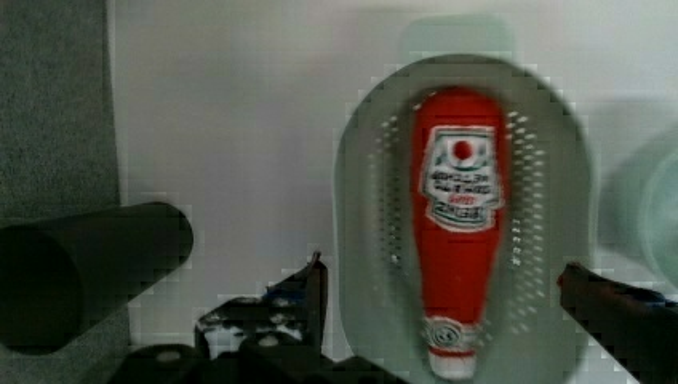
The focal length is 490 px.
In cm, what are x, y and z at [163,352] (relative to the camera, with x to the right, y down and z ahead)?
(-3.6, 3.3, 9.7)

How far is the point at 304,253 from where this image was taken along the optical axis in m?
0.37

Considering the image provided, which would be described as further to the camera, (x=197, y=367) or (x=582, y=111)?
(x=582, y=111)

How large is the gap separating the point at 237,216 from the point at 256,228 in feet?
0.06

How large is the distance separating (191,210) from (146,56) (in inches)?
4.69

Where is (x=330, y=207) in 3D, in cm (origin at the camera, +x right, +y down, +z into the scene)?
(-1.2, 1.5, 37.0)

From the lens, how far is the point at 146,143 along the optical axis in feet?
1.22

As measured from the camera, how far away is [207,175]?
37.1cm

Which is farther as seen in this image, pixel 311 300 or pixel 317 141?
pixel 317 141

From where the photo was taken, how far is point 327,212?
0.37 metres

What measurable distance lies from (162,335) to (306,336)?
29.9 cm

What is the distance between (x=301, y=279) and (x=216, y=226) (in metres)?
0.24

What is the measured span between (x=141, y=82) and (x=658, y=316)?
1.165ft

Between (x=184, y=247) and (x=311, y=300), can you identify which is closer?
(x=311, y=300)

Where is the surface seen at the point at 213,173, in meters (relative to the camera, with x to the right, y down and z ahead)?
(-0.100, -0.010, 0.371)

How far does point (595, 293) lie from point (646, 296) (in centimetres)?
1.9

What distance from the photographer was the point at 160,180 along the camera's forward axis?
0.37 meters

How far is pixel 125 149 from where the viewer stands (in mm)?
372

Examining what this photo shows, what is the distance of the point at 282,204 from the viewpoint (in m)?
0.37

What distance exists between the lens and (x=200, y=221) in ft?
1.22

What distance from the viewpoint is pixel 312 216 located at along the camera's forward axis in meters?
0.37
